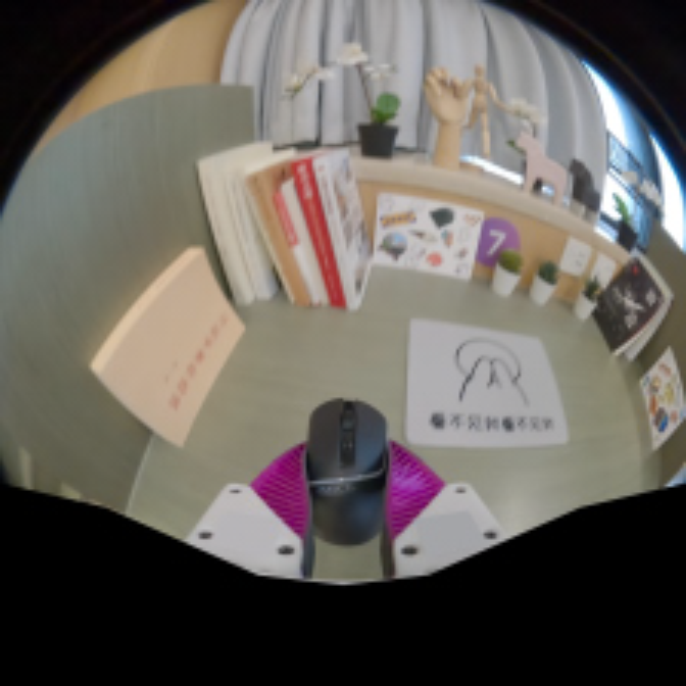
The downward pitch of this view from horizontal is 48 degrees.
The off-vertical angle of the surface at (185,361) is 14 degrees.
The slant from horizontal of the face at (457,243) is 80 degrees.
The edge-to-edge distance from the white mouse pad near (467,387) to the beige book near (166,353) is 247 millimetres.
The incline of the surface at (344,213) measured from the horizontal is 78 degrees.
